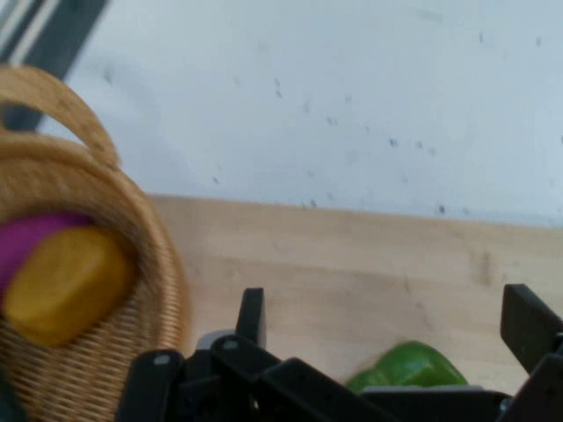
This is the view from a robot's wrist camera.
The surface at x=434, y=289 appears at a camera distance of 35.5 centimeters.
In the depth comparison of the surface at x=84, y=196 and the basket at x=167, y=290, the closer one is the basket at x=167, y=290.
The z-distance from the camera to the pepper at x=408, y=367 is 26.3 centimeters.
Seen from the camera, the surface at x=153, y=170 lies at a depth of 43.7 centimeters.
The distance between the lens and the board at x=352, y=264 is 37.0 centimeters.
From where the picture was taken, the surface at x=339, y=100 is about 43.3 centimeters away.
Measured from the camera, the surface at x=198, y=255 is 39.4 centimeters away.
